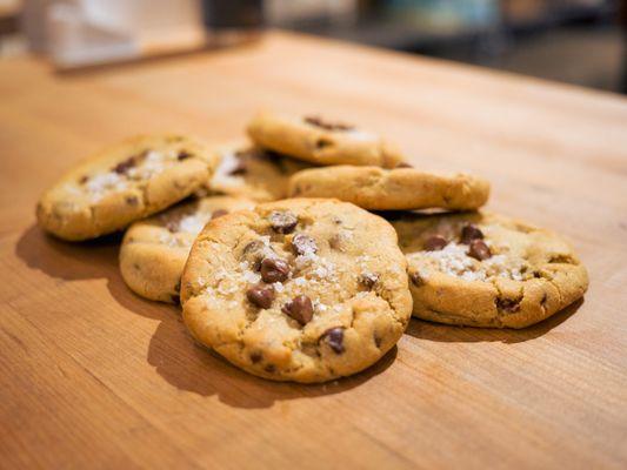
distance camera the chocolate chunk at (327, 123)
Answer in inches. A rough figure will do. around 19 inches
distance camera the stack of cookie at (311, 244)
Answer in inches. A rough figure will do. around 16 inches
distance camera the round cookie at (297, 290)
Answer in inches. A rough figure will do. around 15 inches
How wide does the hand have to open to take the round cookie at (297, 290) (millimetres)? around 83 millimetres
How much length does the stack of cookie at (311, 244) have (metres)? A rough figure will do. around 0.22 metres
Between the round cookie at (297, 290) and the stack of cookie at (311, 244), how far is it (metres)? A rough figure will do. around 0.02 metres
